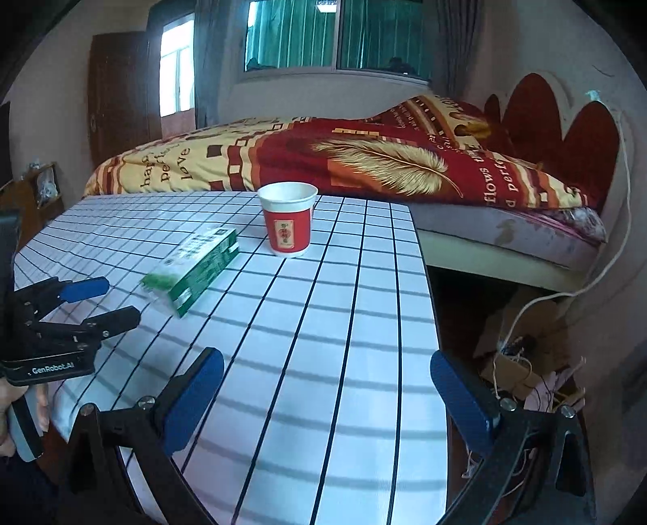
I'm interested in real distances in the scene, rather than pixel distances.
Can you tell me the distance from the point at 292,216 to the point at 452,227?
42.2cm

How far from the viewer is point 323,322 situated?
227mm

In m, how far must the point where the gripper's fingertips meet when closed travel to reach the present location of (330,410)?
0.066

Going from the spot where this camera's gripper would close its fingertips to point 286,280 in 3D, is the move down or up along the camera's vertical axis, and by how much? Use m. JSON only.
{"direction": "up", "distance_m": 0.034}

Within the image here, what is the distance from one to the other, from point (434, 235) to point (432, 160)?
178 millimetres

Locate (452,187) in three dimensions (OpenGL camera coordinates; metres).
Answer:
(0.268, 0.192, -0.453)

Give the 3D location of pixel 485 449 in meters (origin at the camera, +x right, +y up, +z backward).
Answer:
(0.051, -0.055, -0.053)

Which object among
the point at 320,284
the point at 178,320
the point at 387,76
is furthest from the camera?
the point at 387,76

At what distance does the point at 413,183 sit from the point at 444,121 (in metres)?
0.910

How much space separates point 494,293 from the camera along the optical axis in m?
0.805

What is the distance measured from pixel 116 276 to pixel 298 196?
0.296 metres

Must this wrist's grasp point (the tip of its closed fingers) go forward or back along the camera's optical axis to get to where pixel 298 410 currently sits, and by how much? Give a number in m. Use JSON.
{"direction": "forward", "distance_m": 0.030}

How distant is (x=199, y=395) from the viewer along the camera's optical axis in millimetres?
82

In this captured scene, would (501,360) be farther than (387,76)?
No

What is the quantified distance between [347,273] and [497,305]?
0.794 meters

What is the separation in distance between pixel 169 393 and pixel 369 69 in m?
2.125

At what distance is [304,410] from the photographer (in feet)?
0.523

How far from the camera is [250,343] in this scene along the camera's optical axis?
206mm

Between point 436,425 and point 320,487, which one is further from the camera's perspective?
point 436,425

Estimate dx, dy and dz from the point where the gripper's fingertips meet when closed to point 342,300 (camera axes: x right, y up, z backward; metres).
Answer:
(0.016, 0.014, -0.122)

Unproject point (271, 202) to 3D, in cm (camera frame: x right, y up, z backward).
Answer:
(-6.0, 8.2, -25.7)

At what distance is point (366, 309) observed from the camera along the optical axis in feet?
0.789

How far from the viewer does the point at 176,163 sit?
52.7cm

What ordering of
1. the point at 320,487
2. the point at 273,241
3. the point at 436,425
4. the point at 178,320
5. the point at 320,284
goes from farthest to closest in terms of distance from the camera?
the point at 273,241
the point at 320,284
the point at 178,320
the point at 436,425
the point at 320,487

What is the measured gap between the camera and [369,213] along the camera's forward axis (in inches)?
16.61

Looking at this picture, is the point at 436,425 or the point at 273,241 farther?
the point at 273,241

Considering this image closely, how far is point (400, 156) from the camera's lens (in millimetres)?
480
